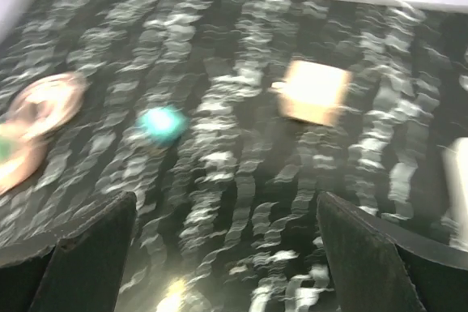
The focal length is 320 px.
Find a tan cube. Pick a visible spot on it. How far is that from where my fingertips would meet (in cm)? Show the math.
Where the fingertips would meet: at (225, 200), depth ≈ 14.9 cm
Tan cube: at (311, 91), depth ≈ 38.0 cm
Ahead = object depth − fingertip depth = 38.0 − 14.9 = 23.1 cm
Right of the fingertips ≈ 10.0 cm
Down from the fingertips ≈ -10.1 cm
Total distance = √(ahead² + right² + down²) = √(23.1² + 10.0² + (-10.1)²) = 27.1 cm
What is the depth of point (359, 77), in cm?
43.6
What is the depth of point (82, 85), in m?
0.518
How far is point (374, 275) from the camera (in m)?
0.091
